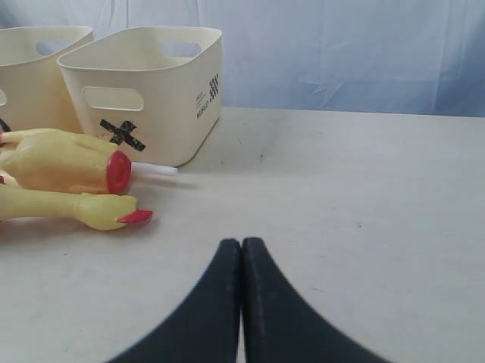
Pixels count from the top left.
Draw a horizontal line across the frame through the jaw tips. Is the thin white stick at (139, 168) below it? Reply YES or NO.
NO

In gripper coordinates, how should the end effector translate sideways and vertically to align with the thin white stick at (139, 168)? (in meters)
left 0.135 meters, down 0.109 meters

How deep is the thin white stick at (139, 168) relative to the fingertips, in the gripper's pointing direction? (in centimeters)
~37.7 centimeters

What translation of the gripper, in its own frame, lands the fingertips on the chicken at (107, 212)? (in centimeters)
left 13.5 centimeters, down 10.8 centimeters, forward 24.6 centimeters

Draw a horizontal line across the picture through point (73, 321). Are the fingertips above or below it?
above

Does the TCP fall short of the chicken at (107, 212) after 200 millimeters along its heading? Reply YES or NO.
YES

